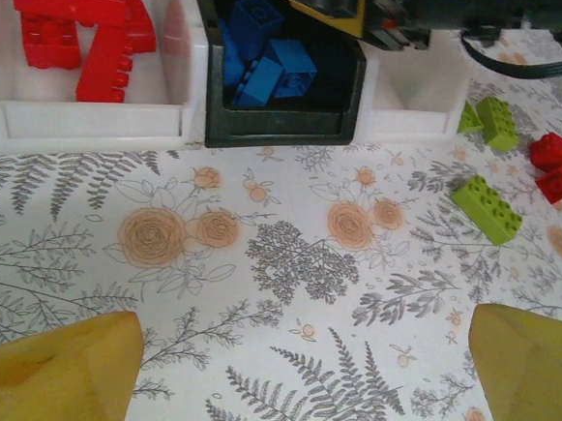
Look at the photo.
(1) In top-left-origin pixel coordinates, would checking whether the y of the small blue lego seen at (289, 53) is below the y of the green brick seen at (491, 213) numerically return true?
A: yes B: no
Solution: A
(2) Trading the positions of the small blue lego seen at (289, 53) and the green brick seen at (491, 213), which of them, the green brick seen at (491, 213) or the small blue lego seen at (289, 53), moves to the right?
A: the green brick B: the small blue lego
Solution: B
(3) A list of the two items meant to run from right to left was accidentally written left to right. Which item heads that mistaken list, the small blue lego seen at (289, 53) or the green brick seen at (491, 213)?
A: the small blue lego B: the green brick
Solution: A
